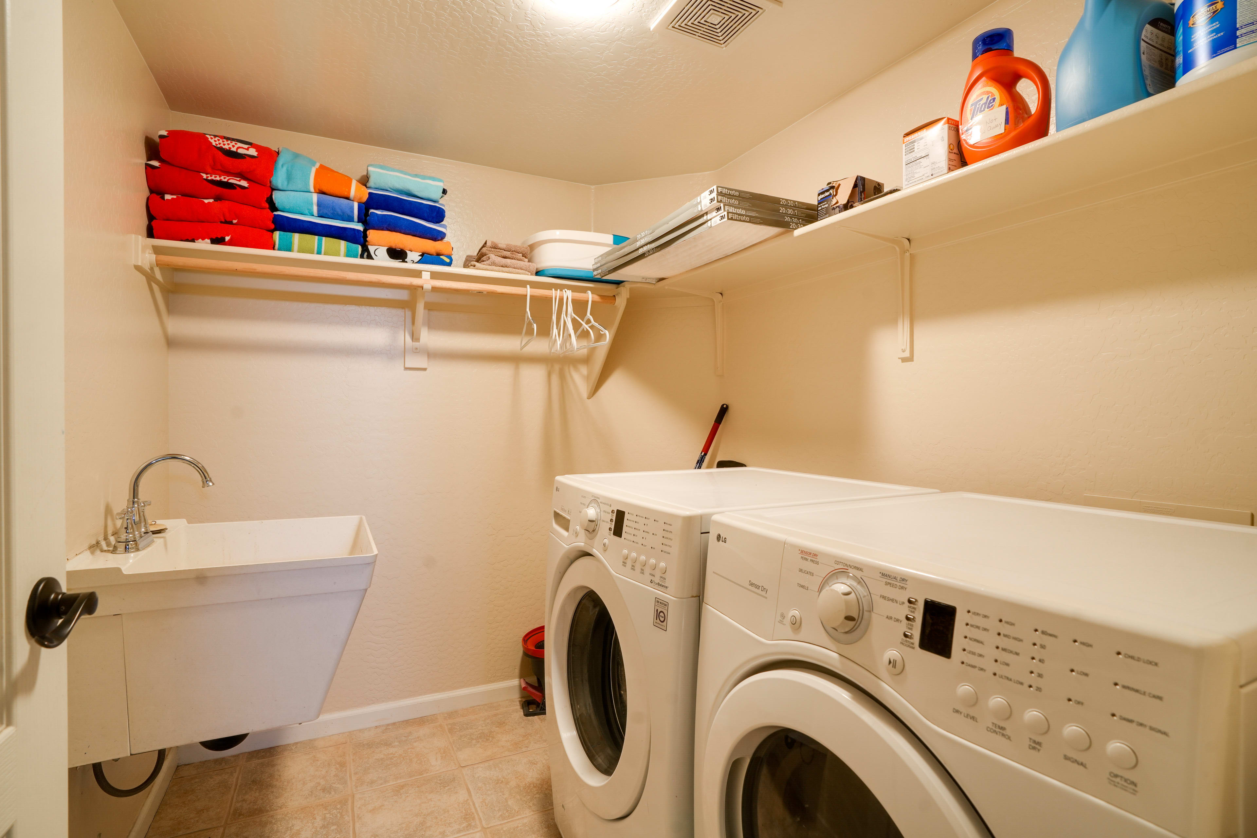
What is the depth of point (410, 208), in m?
1.976
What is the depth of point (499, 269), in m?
2.094
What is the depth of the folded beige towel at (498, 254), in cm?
209.6
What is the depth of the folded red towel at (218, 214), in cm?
171.6
